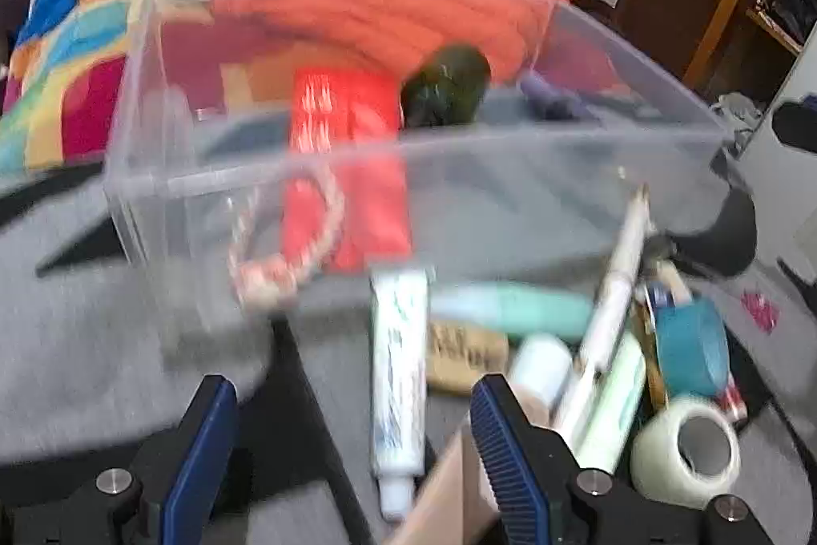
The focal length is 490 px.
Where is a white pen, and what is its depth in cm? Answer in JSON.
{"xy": [613, 296], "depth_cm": 16.0}
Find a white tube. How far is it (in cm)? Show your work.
Pixel: (398, 377)
Edge pixels: (372, 395), (426, 395)
Size in the image = 426 - 372 = 54 px
Physical size: about 1.7 cm
Distance from the camera = focal length * physical size / size in the image = 490 * 1.7 / 54 = 15.4 cm
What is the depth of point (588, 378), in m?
0.15
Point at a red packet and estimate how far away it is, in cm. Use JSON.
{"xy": [348, 160], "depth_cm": 13.1}
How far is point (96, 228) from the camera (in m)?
0.19
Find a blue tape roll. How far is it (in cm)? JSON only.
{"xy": [689, 345], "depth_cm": 14.7}
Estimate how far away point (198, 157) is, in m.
0.24
